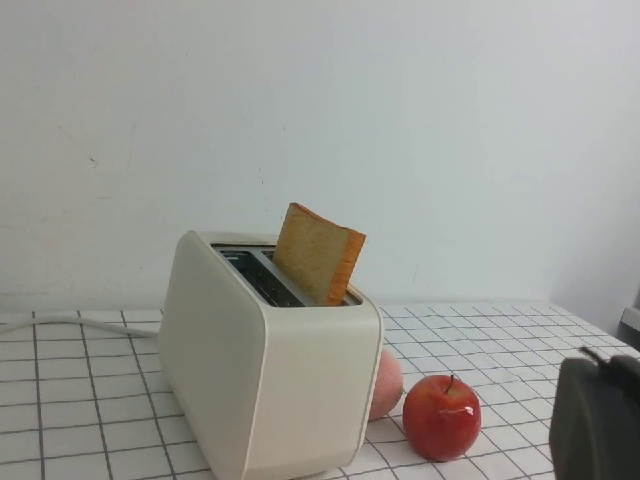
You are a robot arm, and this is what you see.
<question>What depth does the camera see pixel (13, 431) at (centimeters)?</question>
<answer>From where the picture was taken, pixel (13, 431) is about 50.7 cm away.</answer>
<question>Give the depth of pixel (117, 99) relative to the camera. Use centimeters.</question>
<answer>Relative to the camera, pixel (117, 99) sits at a depth of 72.7 cm.</answer>
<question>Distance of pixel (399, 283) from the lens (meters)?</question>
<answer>From the lens, pixel (399, 283) is about 0.993 m away.</answer>
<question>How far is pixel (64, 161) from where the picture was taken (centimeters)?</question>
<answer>From the lens, pixel (64, 161) is about 72.8 cm away.</answer>
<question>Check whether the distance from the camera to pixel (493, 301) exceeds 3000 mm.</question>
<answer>No</answer>
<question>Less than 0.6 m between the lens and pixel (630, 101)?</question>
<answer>No</answer>
